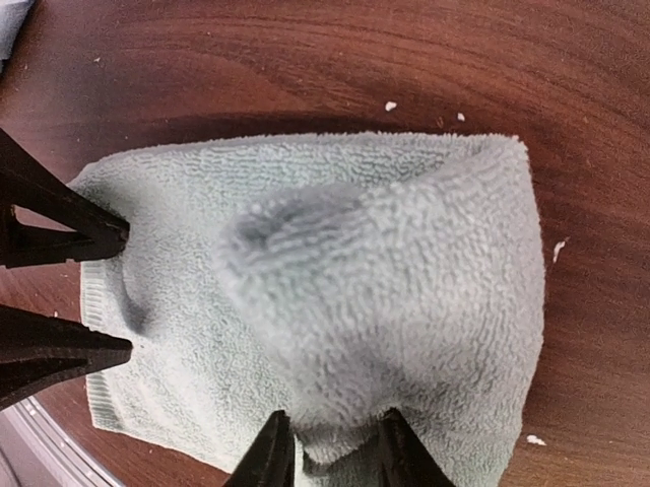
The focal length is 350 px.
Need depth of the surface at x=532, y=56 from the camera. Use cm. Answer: about 8.2 cm
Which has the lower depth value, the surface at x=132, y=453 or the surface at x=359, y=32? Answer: the surface at x=359, y=32
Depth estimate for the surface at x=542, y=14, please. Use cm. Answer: about 7.8 cm
